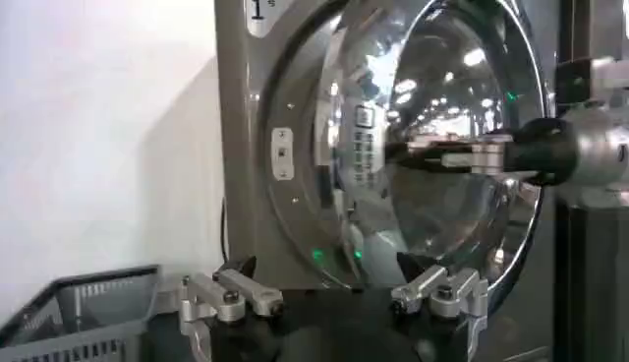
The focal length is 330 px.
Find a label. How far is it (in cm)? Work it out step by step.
Location: (282, 165)
Edge pixels: (281, 128), (283, 180)
Apparent size = √((283 - 281)² + (180 - 128)²) = 52 px
Real size ≈ 8.4 cm
Depth = focal length · real size / apparent size = 330 · 8.4 / 52 = 53.3 cm
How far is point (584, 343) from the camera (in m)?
0.701
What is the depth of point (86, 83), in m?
1.065
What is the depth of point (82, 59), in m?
1.056
